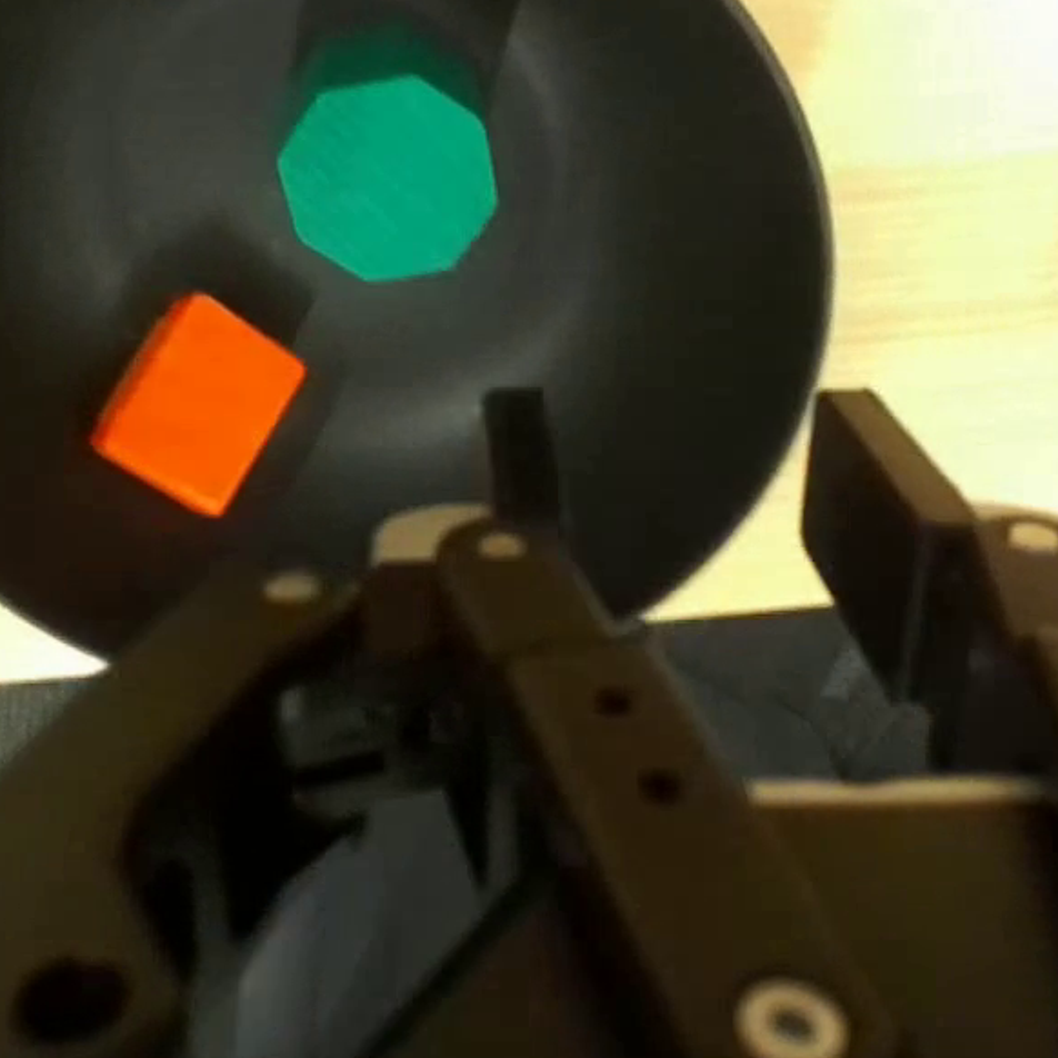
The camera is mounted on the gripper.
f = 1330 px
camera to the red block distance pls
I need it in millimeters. 273 mm
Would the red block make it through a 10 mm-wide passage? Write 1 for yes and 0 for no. 0
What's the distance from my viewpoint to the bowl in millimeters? 268 mm
